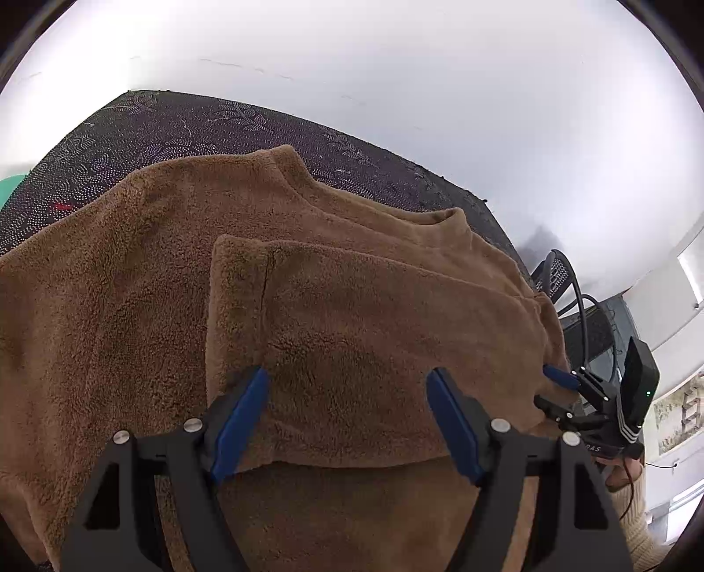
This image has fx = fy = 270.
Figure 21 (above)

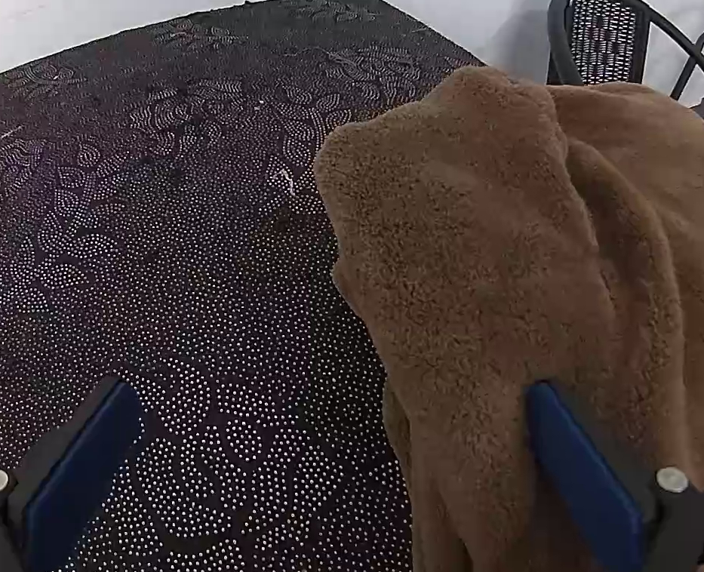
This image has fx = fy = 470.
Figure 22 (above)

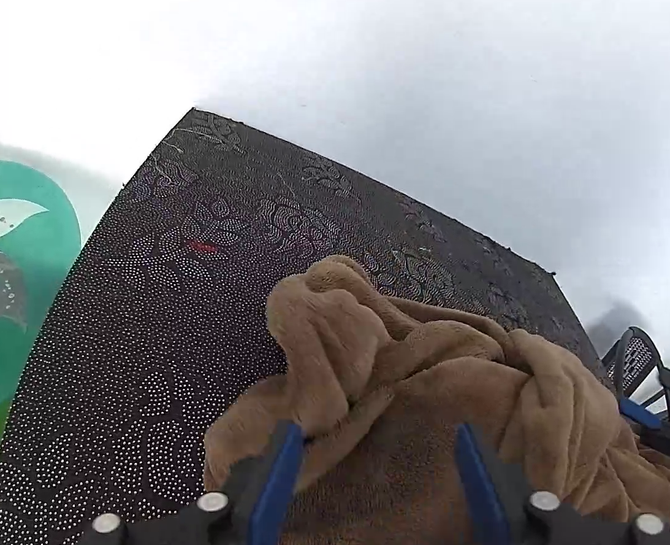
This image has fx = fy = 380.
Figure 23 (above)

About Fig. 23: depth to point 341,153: 58.2 cm
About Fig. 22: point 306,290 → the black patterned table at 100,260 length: 12.0 cm
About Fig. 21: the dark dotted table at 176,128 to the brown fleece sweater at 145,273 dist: 21.7 cm
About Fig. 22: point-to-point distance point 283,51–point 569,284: 38.9 cm
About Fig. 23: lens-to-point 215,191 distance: 35.3 cm
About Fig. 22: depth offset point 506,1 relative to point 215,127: 38.1 cm
